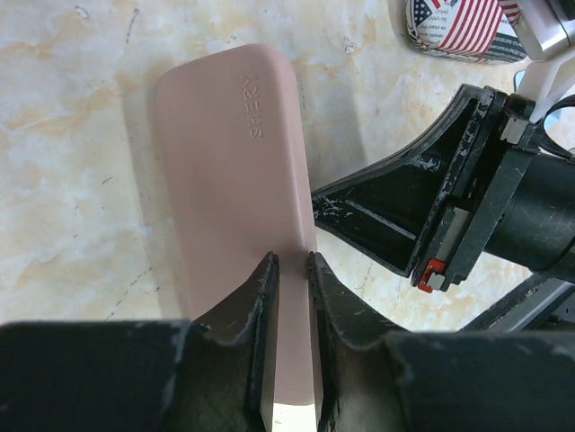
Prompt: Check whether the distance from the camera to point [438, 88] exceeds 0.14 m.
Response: Yes.

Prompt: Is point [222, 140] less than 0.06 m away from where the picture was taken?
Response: No.

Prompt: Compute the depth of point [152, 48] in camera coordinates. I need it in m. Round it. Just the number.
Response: 0.18

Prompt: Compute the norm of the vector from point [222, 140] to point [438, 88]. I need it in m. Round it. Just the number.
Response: 0.23

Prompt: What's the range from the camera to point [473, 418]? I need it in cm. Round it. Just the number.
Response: 3

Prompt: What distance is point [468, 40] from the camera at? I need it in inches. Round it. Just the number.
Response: 11

